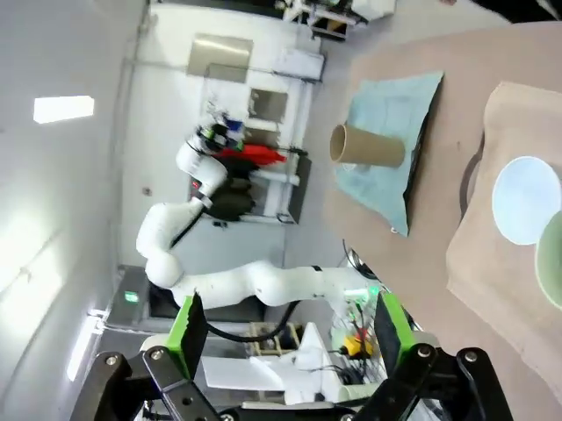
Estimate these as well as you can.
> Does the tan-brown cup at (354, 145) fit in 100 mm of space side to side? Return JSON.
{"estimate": true}
